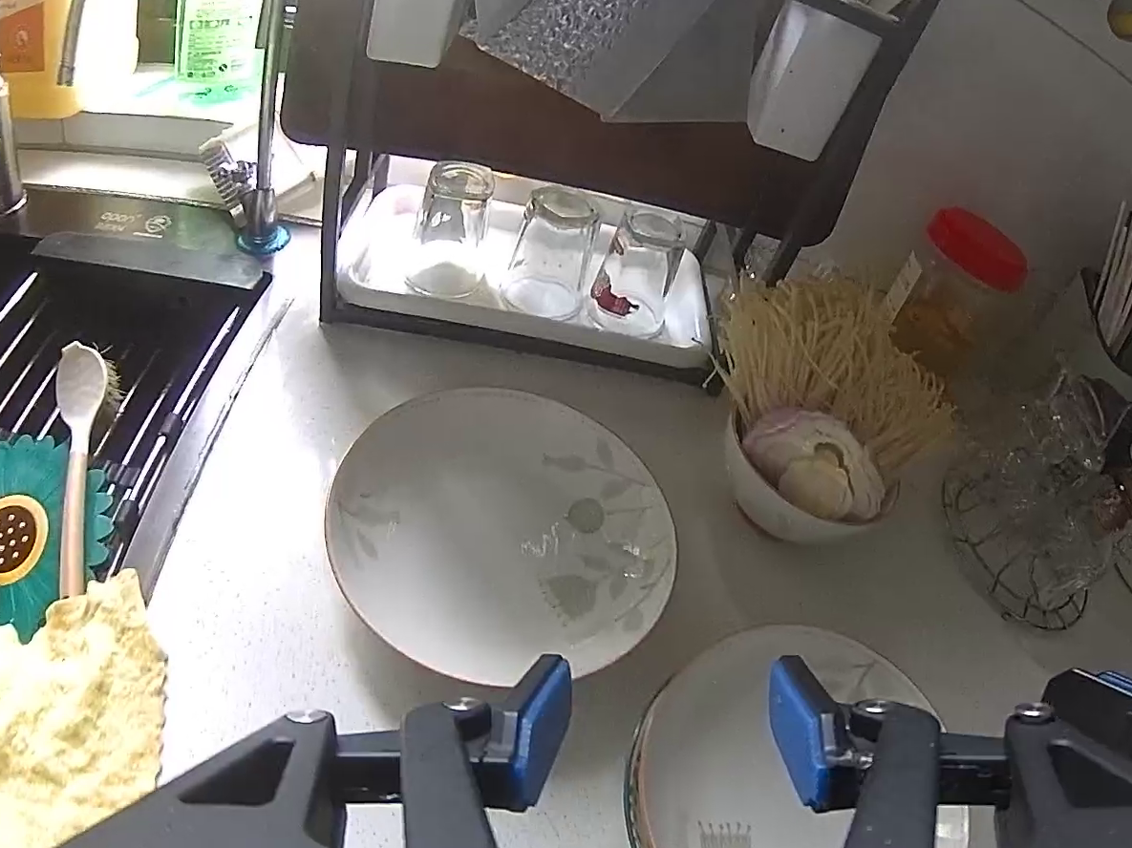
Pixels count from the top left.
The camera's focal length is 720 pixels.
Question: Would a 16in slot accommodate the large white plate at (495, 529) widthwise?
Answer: Yes.

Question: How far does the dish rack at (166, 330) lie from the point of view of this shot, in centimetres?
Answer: The camera is 44cm from the dish rack at (166, 330).

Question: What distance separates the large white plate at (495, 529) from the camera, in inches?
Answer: It's 15in away.

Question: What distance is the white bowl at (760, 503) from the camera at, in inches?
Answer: Approximately 16in.

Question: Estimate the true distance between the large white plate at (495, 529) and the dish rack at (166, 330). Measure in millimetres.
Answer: Roughly 327mm in a straight line.

